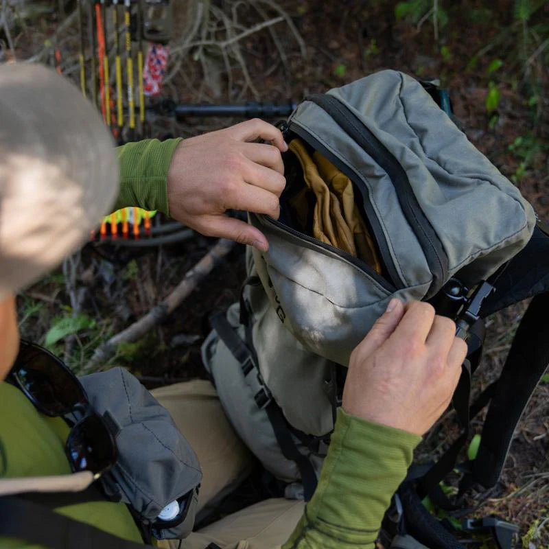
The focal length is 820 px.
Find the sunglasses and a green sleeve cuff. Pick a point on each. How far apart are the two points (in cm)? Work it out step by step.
Sunglasses: at (65, 403), depth ≈ 80.1 cm
Green sleeve cuff: at (145, 173), depth ≈ 84.2 cm
Gap across the image ≈ 24.1 cm
Depth gap = 84.2 - 80.1 = 4.1 cm
Total distance = √(gap across the image² + depth gap²) = √(24.1² + 4.1²) = 24.4 cm
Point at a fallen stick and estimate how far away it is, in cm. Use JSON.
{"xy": [162, 305], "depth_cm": 128.8}
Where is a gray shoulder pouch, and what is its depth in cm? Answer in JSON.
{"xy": [147, 454], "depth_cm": 80.9}
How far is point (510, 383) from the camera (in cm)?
97.5
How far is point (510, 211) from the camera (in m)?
0.77
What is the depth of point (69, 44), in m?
1.51
